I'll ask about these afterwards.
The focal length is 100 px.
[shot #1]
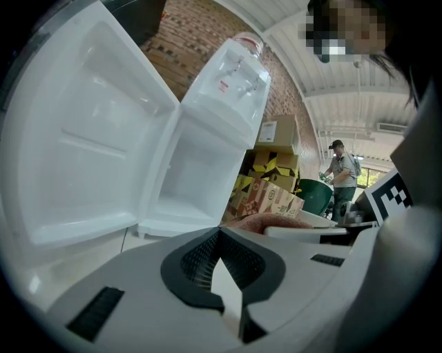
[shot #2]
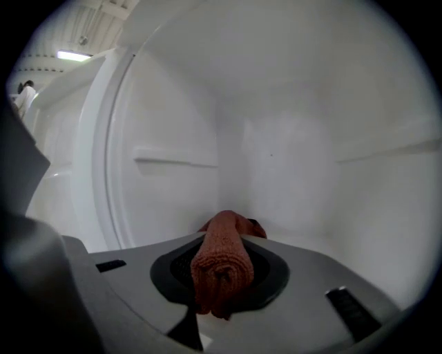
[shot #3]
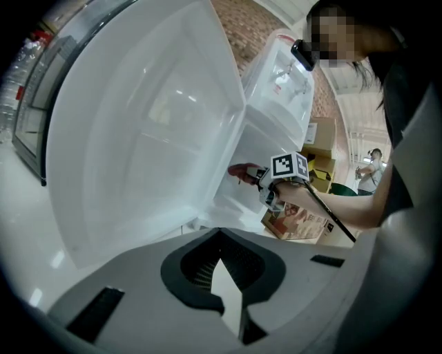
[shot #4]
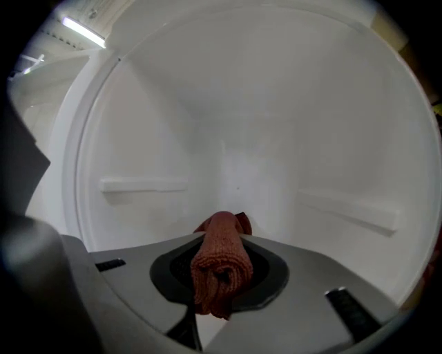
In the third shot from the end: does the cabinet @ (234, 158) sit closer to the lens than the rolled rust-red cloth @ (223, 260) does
No

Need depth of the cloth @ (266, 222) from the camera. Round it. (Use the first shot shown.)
Approximately 13 centimetres

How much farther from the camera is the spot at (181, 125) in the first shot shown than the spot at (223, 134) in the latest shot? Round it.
10 centimetres

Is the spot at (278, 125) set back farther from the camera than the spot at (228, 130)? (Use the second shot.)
No

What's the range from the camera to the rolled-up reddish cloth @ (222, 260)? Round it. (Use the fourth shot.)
Approximately 5 centimetres

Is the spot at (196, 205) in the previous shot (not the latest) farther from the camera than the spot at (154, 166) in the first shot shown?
Yes

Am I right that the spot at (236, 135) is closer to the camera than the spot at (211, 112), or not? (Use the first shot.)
No

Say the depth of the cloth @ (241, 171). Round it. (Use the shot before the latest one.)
Approximately 37 centimetres

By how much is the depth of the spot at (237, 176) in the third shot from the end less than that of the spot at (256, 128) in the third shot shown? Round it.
14 centimetres

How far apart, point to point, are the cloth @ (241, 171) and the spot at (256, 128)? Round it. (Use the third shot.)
Approximately 16 centimetres

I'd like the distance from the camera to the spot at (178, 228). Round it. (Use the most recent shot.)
Approximately 18 centimetres

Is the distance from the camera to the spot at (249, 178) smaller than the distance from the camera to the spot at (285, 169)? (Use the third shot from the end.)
No

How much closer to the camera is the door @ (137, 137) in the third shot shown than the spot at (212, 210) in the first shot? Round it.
31 centimetres

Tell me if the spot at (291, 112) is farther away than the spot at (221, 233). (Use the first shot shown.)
Yes

